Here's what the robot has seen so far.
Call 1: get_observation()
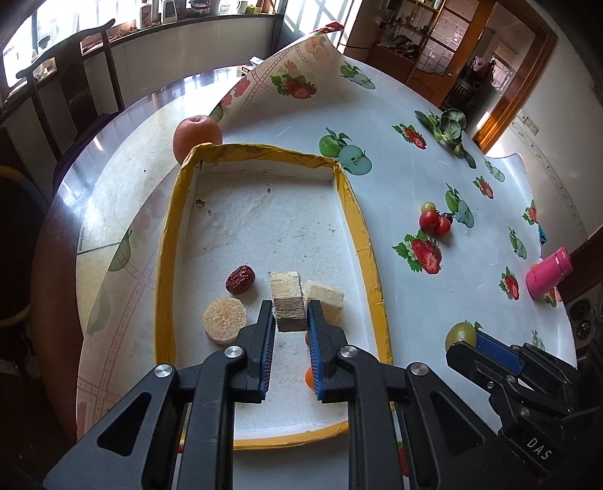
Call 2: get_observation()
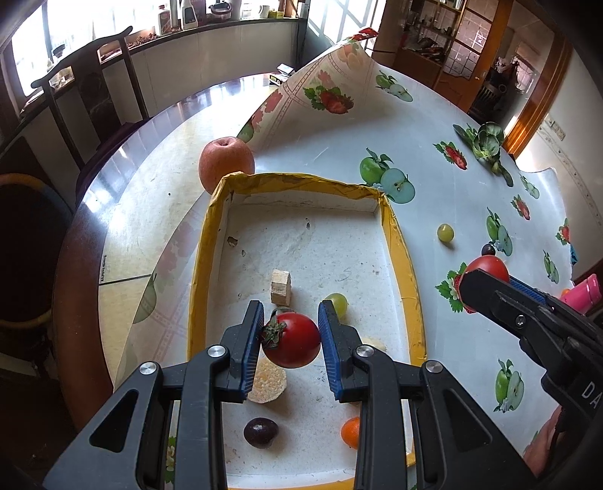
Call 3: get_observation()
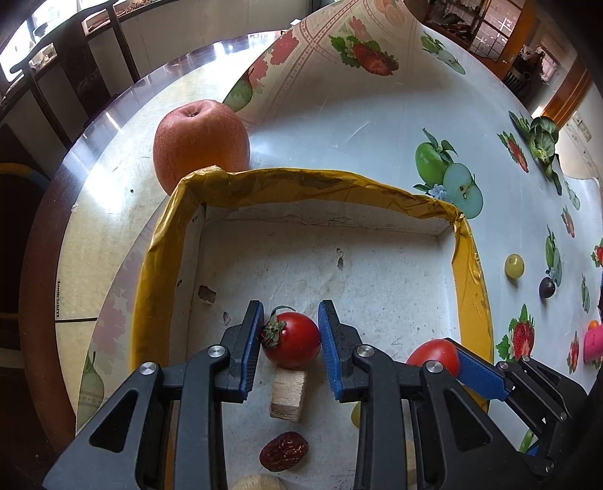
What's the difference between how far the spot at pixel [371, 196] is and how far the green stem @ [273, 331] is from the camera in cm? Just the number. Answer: 3.0
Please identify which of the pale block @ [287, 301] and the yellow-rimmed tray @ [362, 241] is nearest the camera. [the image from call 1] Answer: pale block
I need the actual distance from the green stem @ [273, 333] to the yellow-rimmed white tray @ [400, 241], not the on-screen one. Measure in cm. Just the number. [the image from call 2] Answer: 17.6
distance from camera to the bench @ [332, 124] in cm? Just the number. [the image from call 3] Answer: 18.6
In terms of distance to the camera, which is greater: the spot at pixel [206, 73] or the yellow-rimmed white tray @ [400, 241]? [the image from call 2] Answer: spot at pixel [206, 73]
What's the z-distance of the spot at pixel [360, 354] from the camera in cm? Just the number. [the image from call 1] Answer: 7.6
